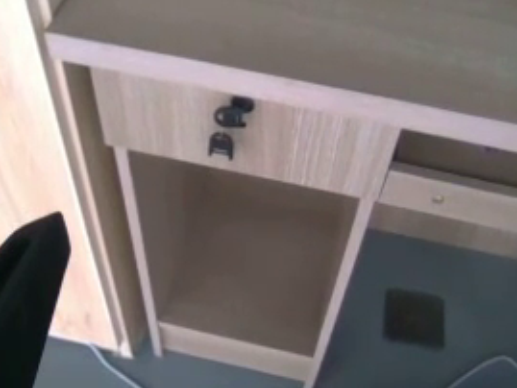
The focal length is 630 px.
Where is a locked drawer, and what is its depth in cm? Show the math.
Pixel: (296, 146)
Endpoints: (99, 105), (387, 164)
Size in pixels = sqrt((387 - 99)^2 + (164 - 105)^2) = 294 px
Real size: about 27.5 cm
Distance = focal length * real size / size in pixels = 630 * 27.5 / 294 = 58.9 cm
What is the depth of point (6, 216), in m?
0.76
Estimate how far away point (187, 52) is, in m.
0.52
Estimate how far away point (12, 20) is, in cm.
52.2
